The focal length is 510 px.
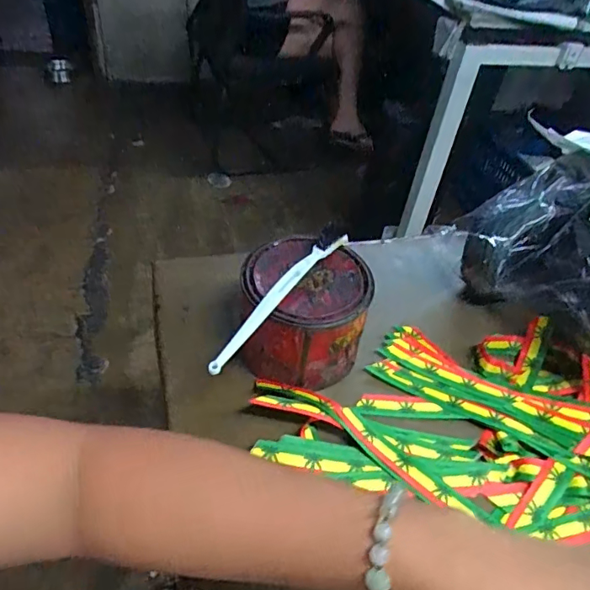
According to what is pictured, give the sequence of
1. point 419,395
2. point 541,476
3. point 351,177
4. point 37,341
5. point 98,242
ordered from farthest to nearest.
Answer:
point 351,177 → point 98,242 → point 37,341 → point 419,395 → point 541,476

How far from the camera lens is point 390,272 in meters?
0.556

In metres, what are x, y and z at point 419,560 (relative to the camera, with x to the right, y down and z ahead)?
(0.053, 0.113, 0.218)

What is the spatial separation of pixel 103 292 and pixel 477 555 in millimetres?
1576

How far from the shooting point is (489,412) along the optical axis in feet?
1.385

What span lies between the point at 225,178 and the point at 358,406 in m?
1.955

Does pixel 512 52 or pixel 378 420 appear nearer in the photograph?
pixel 378 420

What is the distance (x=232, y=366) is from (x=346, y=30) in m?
1.704

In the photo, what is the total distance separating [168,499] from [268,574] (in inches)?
2.42

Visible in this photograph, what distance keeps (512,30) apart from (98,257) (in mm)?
1398

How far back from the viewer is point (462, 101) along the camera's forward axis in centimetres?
125.4

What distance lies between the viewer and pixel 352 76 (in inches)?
76.21

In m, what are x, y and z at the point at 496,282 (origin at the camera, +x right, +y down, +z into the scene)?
(0.192, -0.012, 0.492)

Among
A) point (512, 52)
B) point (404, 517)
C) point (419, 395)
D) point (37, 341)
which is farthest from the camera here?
point (37, 341)

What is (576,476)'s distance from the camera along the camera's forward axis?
1.262 ft

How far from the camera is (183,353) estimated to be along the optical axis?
446 millimetres

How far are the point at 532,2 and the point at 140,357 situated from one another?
1292mm

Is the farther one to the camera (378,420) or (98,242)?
(98,242)

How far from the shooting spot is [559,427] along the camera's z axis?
0.406 m

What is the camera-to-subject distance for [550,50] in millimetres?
1199

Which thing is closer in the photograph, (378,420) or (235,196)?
(378,420)

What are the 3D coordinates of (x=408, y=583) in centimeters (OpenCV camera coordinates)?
(4.8, 12.3, 21.8)

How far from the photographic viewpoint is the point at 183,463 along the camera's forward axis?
0.267 m
